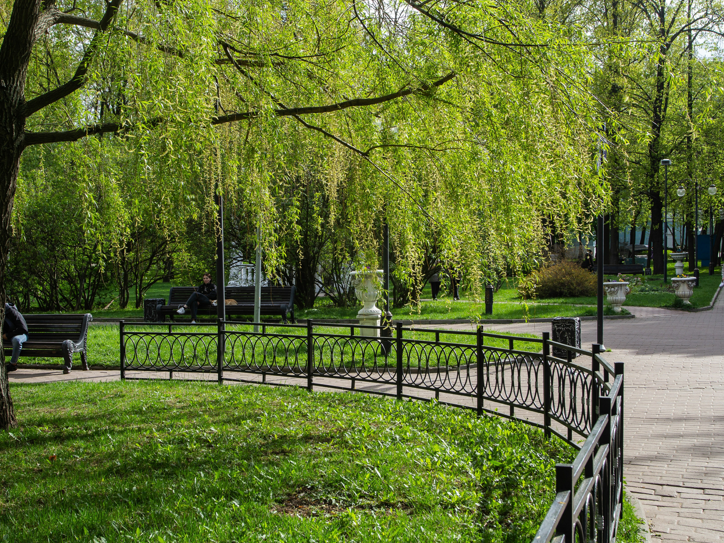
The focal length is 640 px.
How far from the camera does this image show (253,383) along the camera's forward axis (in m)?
10.1

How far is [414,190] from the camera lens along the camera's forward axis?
21.8 feet

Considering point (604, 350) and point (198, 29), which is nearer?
point (198, 29)

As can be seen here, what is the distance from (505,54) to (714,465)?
4097 millimetres

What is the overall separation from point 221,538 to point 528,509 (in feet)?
6.98

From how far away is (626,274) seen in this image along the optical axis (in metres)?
32.2

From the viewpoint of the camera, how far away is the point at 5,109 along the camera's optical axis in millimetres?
6460

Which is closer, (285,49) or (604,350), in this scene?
(285,49)

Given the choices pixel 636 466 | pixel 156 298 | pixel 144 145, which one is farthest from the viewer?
pixel 156 298

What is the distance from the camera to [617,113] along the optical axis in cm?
638

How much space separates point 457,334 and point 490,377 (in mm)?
1710

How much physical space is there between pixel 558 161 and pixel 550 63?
85 cm

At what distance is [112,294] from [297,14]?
20058mm

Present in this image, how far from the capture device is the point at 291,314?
59.0ft

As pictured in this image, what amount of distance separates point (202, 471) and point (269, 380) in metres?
5.39

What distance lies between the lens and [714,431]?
687cm

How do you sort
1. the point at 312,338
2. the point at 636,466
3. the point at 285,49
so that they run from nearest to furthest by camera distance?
1. the point at 636,466
2. the point at 285,49
3. the point at 312,338

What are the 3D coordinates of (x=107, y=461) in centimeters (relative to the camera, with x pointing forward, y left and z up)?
(564, 226, -169)

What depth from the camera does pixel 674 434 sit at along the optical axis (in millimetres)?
6785

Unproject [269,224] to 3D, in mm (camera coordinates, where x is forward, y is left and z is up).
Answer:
(6923, 1000, 510)

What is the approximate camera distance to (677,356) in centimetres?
1196

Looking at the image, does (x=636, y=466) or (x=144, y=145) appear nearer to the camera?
(x=144, y=145)

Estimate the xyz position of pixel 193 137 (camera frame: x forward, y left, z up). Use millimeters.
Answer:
(5059, 1329, 1058)
